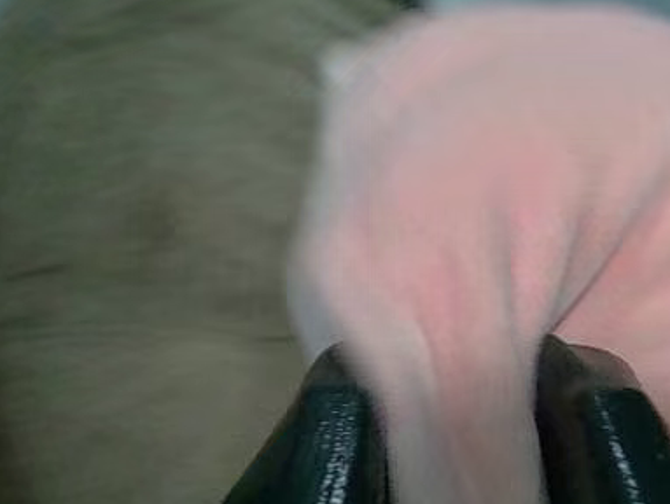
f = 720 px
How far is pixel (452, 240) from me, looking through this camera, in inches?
4 in

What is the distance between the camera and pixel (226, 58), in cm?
33 cm

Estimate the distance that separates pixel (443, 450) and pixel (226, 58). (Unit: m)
0.28 m

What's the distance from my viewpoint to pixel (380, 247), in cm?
9 cm

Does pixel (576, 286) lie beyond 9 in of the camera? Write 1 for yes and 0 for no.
0

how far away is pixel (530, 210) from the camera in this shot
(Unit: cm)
10 cm

